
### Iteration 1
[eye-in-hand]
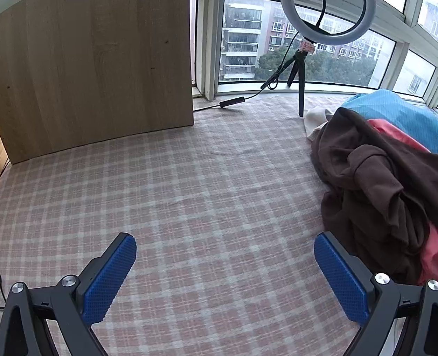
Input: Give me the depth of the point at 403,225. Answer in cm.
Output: 20.5
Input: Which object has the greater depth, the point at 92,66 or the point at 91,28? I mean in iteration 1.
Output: point at 92,66
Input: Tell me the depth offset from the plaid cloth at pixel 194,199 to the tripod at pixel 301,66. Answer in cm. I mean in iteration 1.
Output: 12.5

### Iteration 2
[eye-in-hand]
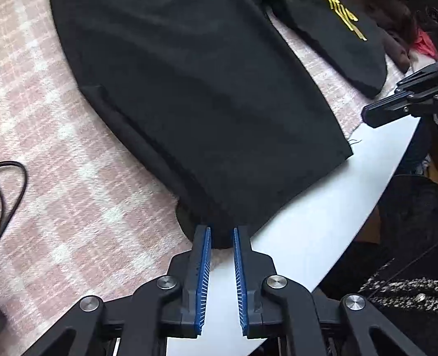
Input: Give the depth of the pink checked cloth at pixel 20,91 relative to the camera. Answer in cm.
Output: 16.5
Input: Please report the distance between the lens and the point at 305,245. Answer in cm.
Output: 20.8
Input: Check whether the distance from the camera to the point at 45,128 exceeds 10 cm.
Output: Yes.

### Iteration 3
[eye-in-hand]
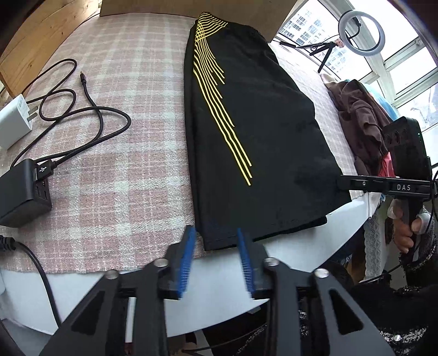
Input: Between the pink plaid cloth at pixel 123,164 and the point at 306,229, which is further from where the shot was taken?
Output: point at 306,229
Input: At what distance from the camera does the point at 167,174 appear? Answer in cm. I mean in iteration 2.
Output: 18.4
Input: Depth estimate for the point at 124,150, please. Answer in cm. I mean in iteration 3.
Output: 14.6
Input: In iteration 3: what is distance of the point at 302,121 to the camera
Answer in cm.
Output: 24.6
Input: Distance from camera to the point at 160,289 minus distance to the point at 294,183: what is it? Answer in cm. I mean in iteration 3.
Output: -13.8
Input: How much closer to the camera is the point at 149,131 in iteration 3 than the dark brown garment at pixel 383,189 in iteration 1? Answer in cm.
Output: 3.4
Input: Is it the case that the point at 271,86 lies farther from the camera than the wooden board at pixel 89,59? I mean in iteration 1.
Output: Yes.
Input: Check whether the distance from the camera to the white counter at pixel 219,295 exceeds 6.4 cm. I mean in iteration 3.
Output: Yes.
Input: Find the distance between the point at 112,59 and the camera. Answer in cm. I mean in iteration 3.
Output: 16.5
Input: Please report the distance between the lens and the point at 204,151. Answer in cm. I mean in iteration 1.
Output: 45.0
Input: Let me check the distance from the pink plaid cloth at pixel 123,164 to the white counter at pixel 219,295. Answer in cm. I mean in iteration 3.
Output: 16.0
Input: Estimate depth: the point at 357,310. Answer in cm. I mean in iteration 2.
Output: 6.2
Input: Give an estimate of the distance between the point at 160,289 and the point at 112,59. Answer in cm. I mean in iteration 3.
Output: 29.1
